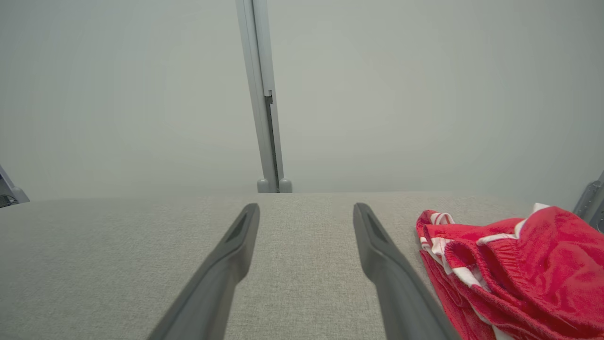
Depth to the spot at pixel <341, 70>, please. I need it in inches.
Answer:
23.4 in.
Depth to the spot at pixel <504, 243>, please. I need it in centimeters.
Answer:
18.6 cm.
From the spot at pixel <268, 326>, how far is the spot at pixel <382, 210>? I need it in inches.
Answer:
9.3 in.
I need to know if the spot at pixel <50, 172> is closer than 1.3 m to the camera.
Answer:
Yep.
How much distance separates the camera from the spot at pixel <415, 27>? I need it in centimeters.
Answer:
53.6 cm.
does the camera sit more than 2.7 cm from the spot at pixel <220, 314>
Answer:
Yep.
